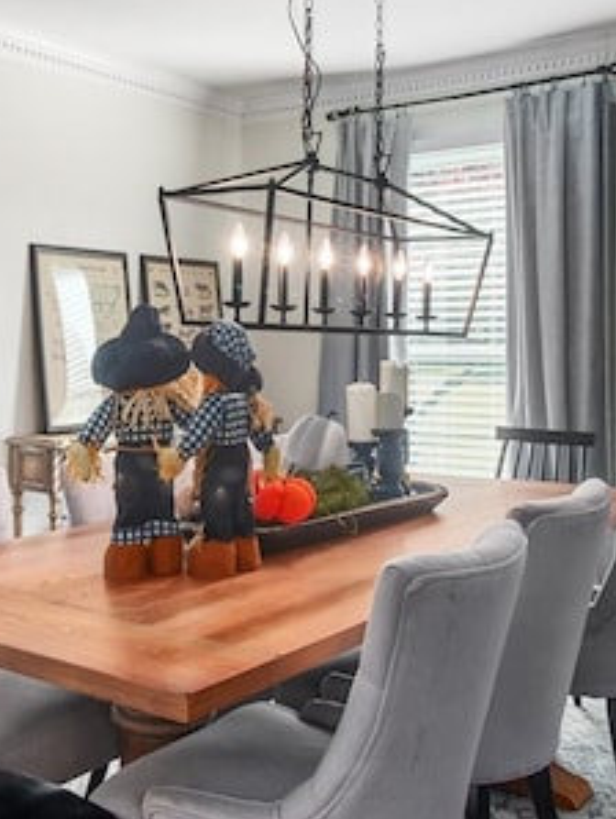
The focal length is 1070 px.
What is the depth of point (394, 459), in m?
3.057
